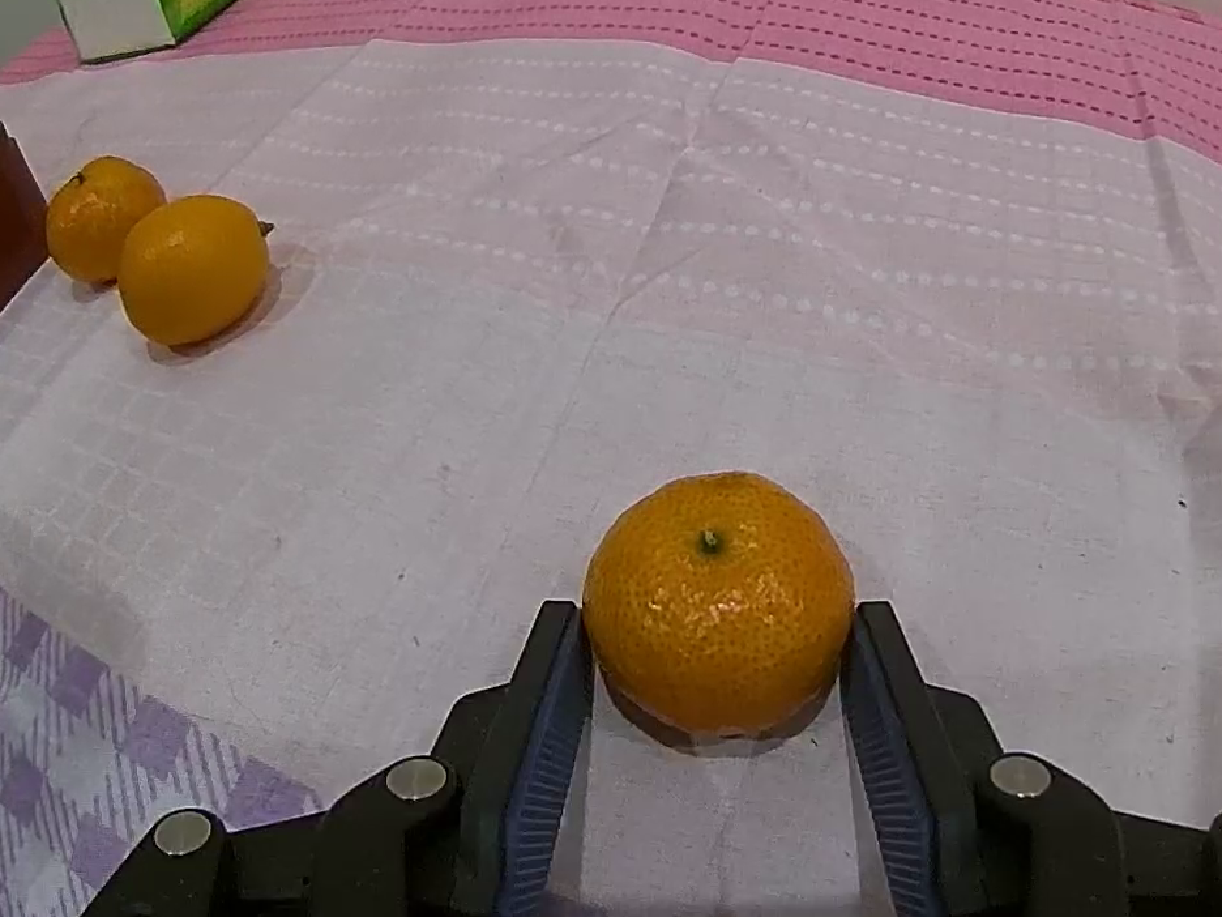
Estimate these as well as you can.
Determine the physical width of the tangerine located at (720,609).
=> about 38 millimetres
the depth at the tangerine located at (720,609)?
=> about 100 millimetres
